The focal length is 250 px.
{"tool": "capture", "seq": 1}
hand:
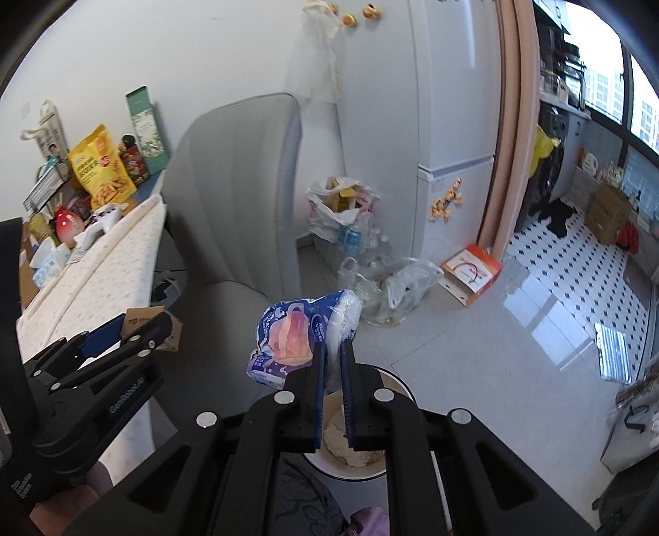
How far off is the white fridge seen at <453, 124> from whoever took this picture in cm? 59.9 centimetres.
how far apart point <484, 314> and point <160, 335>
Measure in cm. 115.1 centimetres.
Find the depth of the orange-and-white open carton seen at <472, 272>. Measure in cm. 98.4 centimetres.
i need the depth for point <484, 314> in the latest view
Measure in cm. 96.3 centimetres.
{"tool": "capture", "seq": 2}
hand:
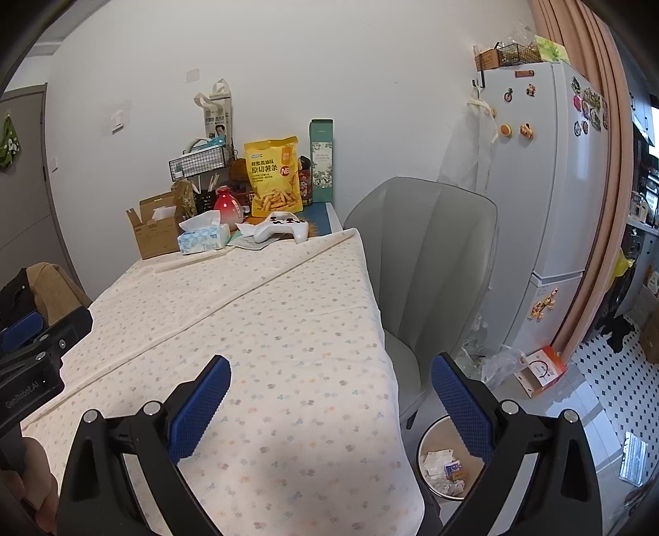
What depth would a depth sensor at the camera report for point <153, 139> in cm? 82.3 centimetres.
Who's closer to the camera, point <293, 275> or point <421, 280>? Point <293, 275>.
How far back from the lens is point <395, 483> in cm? 18.1 centimetres.
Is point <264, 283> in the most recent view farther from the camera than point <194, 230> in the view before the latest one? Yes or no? No.
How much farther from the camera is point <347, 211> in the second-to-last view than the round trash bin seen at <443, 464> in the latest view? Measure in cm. 39.9 centimetres.
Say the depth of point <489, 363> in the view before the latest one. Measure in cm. 81.9 centimetres.
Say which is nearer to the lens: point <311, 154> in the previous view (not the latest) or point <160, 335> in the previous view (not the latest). Point <160, 335> in the previous view (not the latest).
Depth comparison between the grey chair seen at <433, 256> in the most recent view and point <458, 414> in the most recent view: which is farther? The grey chair seen at <433, 256> in the most recent view.
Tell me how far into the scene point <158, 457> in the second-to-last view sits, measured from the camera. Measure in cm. 4.5 centimetres.
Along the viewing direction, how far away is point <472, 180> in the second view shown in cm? 100.3 centimetres.
